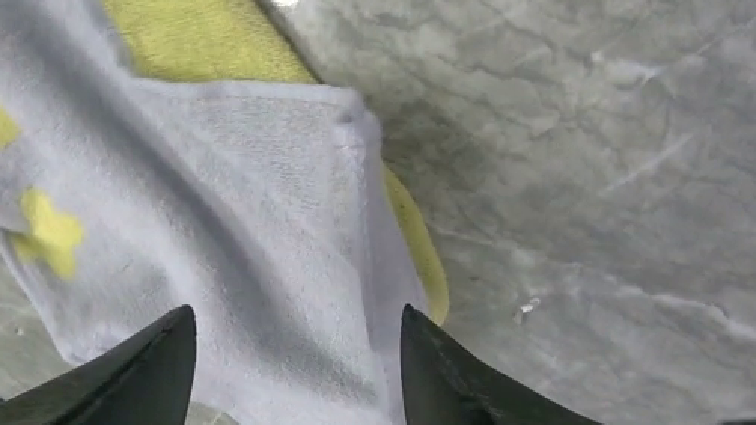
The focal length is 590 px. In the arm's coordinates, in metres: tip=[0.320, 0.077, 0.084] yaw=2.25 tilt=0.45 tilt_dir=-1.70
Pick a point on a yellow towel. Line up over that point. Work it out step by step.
Yellow towel: at (192, 26)
Spot straight below the gripper: (352, 226)
Gap right in the picture ≈ -0.060 m
Gap up in the picture ≈ 0.055 m
Picture right, in the arm's axes = (cos(yaw), sin(yaw)) = (cos(2.25), sin(2.25)) = (-0.628, 0.778)
Picture up, in the arm's axes = (-sin(yaw), cos(yaw)) = (-0.778, -0.628)
Move = gap right × picture right + gap up × picture up = -0.060 × (-0.628, 0.778) + 0.055 × (-0.778, -0.628) = (-0.005, -0.081) m
Goal = tip + move = (0.320, 0.077) + (-0.005, -0.081) = (0.315, -0.004) m
Distance to move = √((-0.005)² + (-0.081)²) = 0.081 m
Lined up before moving (within 0.02 m)? 0.081 ≥ 0.02, so no
